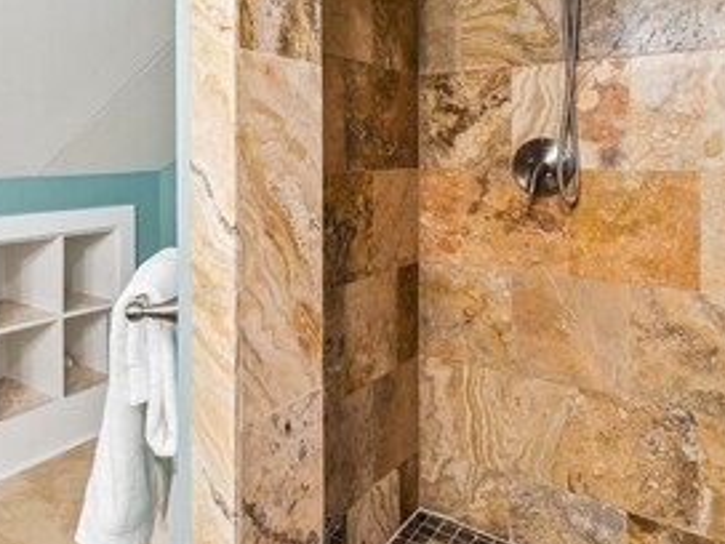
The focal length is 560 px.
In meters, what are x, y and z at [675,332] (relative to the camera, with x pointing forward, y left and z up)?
(1.28, -0.61, -0.10)

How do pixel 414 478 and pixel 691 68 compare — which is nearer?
pixel 691 68

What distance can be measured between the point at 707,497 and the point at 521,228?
2.02 feet

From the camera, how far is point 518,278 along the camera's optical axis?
1.39 meters

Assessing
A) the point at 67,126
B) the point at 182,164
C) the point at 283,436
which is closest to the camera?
the point at 182,164

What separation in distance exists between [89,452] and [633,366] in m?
1.75

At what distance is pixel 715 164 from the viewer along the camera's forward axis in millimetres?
1183

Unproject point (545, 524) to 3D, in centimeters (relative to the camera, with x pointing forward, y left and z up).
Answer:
(148, -39, -54)

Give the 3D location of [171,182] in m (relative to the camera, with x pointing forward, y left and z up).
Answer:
(2.30, 0.84, 0.40)

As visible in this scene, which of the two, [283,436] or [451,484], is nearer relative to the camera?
[283,436]

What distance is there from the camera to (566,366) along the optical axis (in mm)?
1388

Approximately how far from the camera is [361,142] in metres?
1.21

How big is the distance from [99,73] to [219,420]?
141cm

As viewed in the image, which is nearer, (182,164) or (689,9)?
(182,164)

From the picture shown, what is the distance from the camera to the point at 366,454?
4.45 feet

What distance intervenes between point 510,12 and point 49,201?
1.64m

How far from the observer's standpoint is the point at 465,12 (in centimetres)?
130

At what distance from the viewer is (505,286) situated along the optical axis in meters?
1.41

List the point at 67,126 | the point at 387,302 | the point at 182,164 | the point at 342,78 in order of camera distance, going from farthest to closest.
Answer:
1. the point at 67,126
2. the point at 387,302
3. the point at 342,78
4. the point at 182,164

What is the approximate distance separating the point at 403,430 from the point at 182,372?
0.91m

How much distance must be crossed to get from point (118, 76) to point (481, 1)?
3.78 feet

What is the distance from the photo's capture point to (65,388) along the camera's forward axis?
2.03 m

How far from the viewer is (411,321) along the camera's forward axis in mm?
1472
